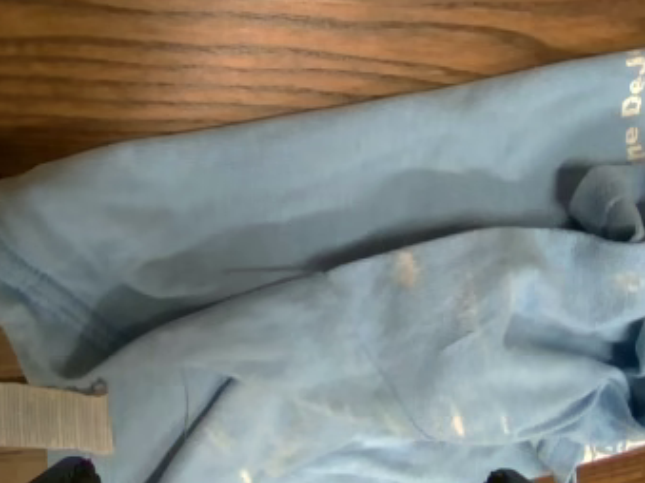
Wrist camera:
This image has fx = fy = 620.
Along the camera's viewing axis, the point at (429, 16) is 20.8 centimeters out.
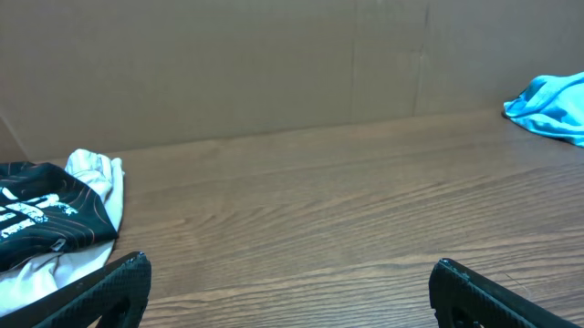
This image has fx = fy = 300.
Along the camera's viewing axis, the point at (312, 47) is 55.4 centimeters out.
